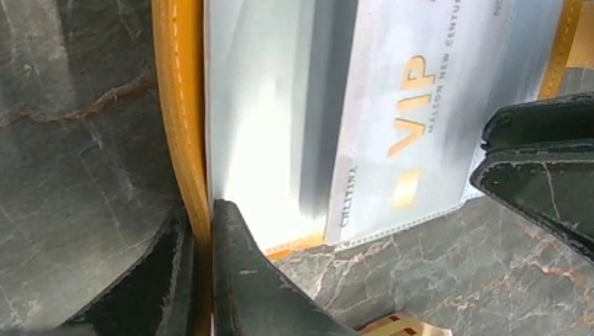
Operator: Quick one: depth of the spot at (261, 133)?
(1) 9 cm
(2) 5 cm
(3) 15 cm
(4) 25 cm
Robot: 3
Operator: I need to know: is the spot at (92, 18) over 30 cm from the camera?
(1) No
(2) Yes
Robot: 1
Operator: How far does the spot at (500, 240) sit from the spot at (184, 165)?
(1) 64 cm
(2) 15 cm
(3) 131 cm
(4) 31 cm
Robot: 2
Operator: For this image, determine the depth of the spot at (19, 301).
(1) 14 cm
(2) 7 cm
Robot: 1
